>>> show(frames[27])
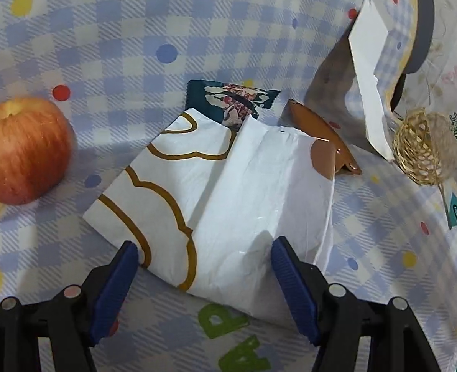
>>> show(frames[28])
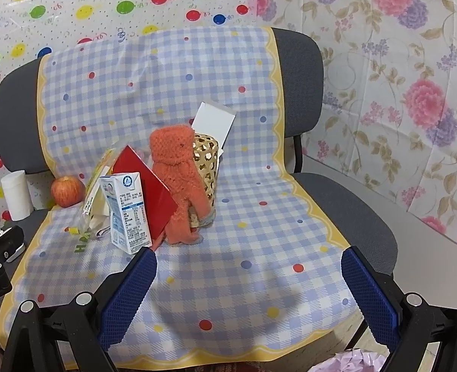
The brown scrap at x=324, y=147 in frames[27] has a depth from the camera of 5.9 inches.
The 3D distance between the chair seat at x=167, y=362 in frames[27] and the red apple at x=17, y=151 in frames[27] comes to 5.3 inches.
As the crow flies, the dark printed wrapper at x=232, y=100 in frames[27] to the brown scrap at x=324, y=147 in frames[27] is 3.1 inches.
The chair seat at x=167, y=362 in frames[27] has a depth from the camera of 3.2 inches.
